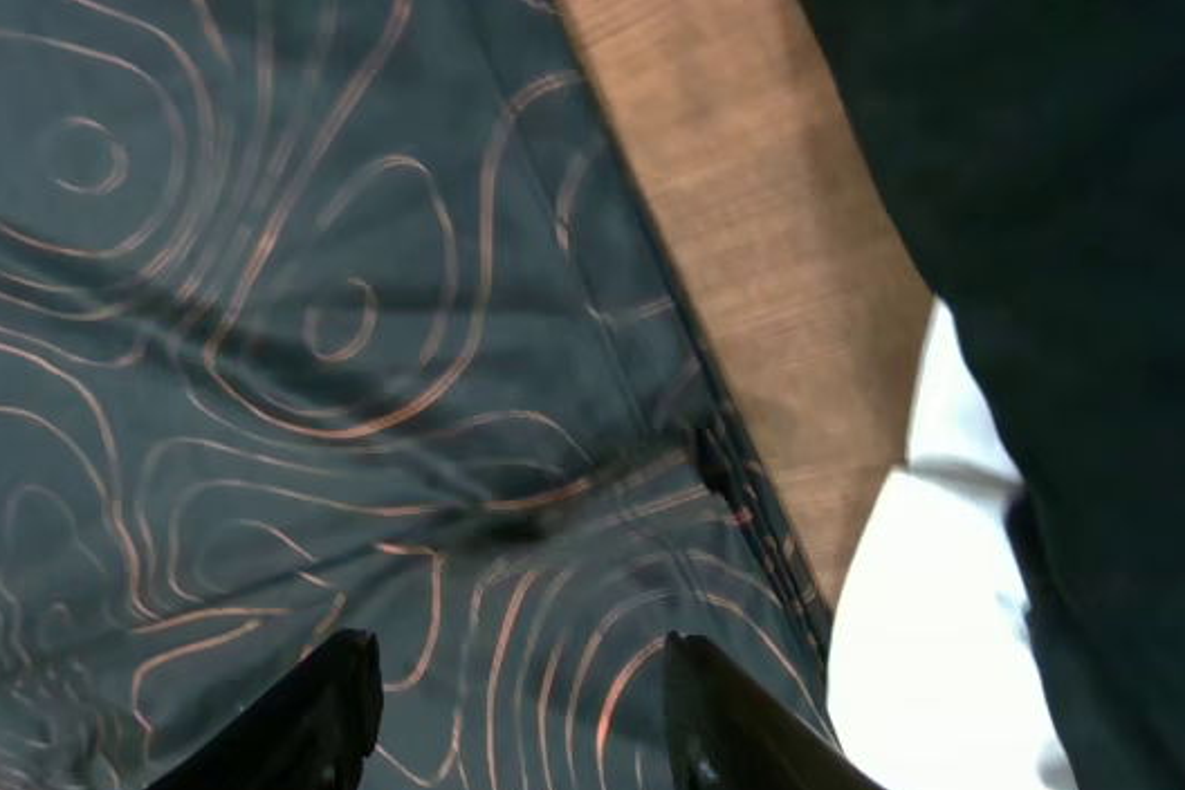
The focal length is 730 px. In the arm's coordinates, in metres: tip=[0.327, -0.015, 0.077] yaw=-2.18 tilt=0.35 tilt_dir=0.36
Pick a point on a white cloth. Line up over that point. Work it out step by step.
White cloth: at (934, 683)
Spot straight below the gripper: (629, 463)
Offset right in the image ~ 0.070 m
Offset up in the image ~ -0.041 m
Image right, in the arm's axes = (cos(yaw), sin(yaw)) = (cos(-2.18), sin(-2.18)) = (-0.572, -0.820)
Image up, in the arm's axes = (-sin(yaw), cos(yaw)) = (0.820, -0.572)
Move = offset right * image right + offset up * image up = 0.070 * (-0.572, -0.820) + (-0.041) * (0.820, -0.572) = (-0.074, -0.034) m
New position = tip + move = (0.327, -0.015) + (-0.074, -0.034) = (0.253, -0.049) m
Length of the move = sqrt((-0.074)**2 + (-0.034)**2) = 0.081 m
Lined up to begin with (within 0.02 m)? 0.081 >= 0.02, so no
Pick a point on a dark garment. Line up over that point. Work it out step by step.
Dark garment: at (1049, 111)
Spot straight below the gripper: (629, 463)
Offset right in the image ~ 0.072 m
Offset up in the image ~ 0.076 m
Image right, in the arm's axes = (cos(yaw), sin(yaw)) = (cos(-2.18), sin(-2.18)) = (-0.572, -0.820)
Image up, in the arm's axes = (-sin(yaw), cos(yaw)) = (0.820, -0.572)
Move = offset right * image right + offset up * image up = 0.072 * (-0.572, -0.820) + 0.076 * (0.820, -0.572) = (0.021, -0.103) m
New position = tip + move = (0.327, -0.015) + (0.021, -0.103) = (0.348, -0.118) m
Length of the move = sqrt(0.021**2 + (-0.103)**2) = 0.105 m
Lined up to begin with (within 0.02 m)? 0.105 >= 0.02, so no
